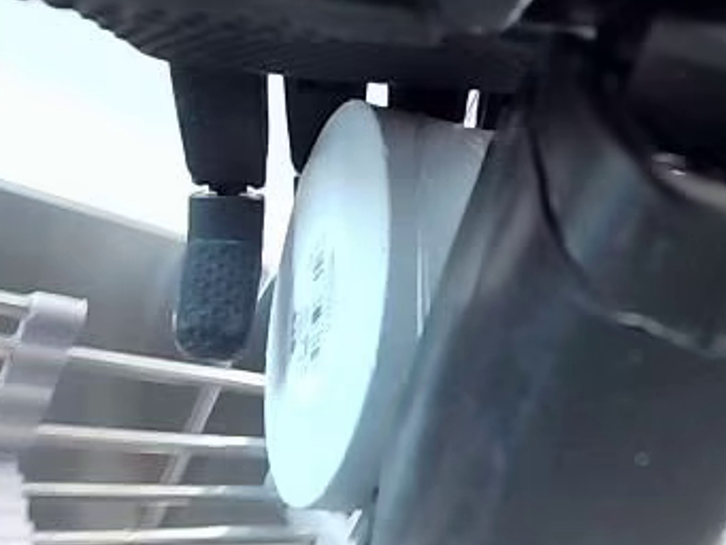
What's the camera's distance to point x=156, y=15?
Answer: 6.6 centimetres
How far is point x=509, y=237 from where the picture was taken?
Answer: 5.9 centimetres
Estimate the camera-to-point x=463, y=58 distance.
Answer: 7.9 centimetres
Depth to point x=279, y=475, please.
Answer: 10.7 centimetres
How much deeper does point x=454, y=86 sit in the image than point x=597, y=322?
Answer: 3.8 centimetres
